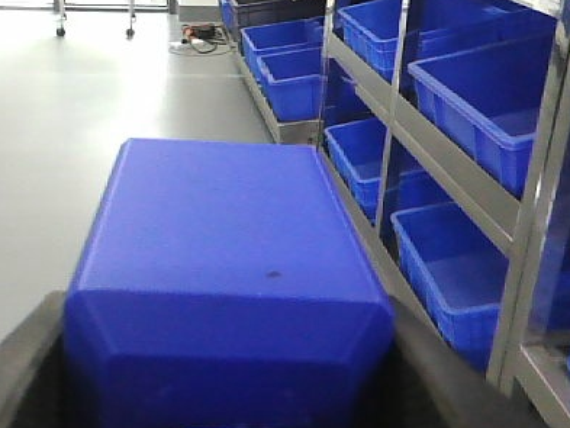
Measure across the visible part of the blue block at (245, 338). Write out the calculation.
True size: about 4.7 cm
Edge pixels: (63, 338), (392, 338)
Size in the image = 392 - 63 = 329 px
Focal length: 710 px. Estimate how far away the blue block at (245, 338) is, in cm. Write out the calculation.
Distance from the camera = focal length * true size / size in the image = 710 * 4.7 / 329 = 10.1 cm
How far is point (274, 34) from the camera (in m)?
3.349
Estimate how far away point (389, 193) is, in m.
1.852
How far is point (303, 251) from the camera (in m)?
0.112
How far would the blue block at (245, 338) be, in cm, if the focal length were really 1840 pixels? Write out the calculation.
Distance from the camera = focal length * true size / size in the image = 1840 * 4.7 / 329 = 26.3 cm
